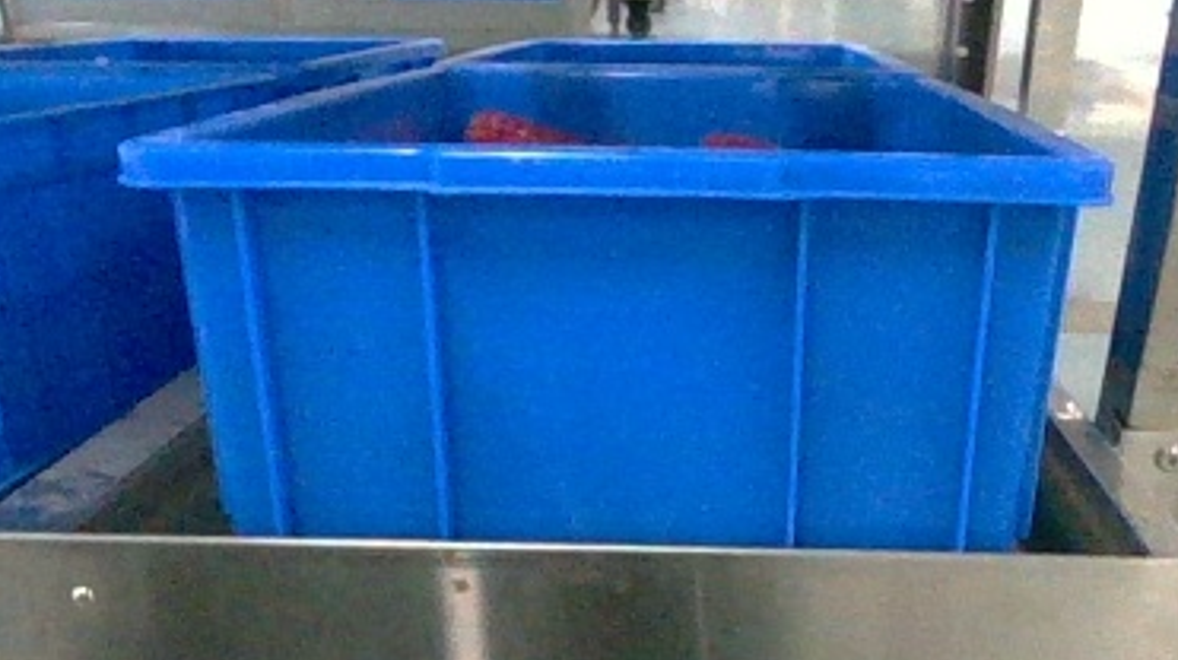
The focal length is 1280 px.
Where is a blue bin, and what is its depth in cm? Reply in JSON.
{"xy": [646, 334], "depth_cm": 46.9}
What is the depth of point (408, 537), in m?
0.509
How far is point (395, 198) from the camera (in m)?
0.449
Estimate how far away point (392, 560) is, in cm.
49.5
